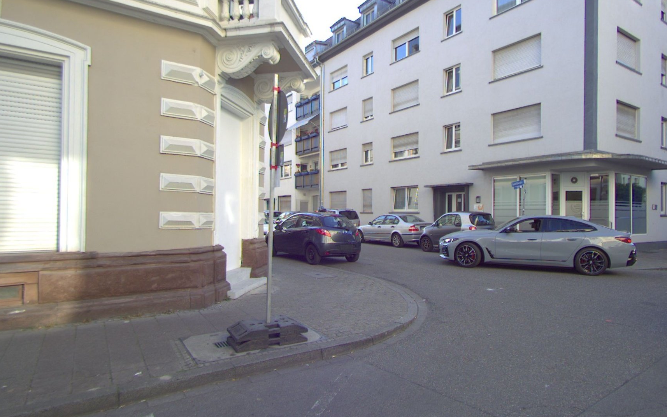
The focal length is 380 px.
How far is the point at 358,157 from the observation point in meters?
24.7

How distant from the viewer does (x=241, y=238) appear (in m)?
7.90

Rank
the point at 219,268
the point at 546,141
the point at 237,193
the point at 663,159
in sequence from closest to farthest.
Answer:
the point at 219,268 → the point at 237,193 → the point at 546,141 → the point at 663,159

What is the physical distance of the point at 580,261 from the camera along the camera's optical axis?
32.0 ft

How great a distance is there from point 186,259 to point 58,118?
246 cm

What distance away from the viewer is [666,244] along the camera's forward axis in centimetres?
1721

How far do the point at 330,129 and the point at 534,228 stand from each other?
1895 cm

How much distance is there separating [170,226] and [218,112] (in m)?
2.45

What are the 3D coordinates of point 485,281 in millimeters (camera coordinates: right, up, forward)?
(3290, -1522, 8369)

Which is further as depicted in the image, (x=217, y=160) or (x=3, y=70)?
(x=217, y=160)

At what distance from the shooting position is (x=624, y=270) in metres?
9.88

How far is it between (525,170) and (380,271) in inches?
371

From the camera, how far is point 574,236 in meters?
9.75

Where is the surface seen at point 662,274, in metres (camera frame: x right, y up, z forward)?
(8.07, -1.55, 9.51)

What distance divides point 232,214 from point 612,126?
15.4 m

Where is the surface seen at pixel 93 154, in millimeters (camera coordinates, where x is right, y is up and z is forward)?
(-3256, 698, 5157)

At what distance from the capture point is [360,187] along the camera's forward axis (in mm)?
24706

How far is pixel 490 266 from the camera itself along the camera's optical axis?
10.4 m

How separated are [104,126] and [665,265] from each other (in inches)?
578

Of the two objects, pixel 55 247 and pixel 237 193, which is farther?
pixel 237 193

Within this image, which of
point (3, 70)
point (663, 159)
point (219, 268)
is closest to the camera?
point (3, 70)

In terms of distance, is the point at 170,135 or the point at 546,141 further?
the point at 546,141

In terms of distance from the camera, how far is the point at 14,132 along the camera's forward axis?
4920 mm
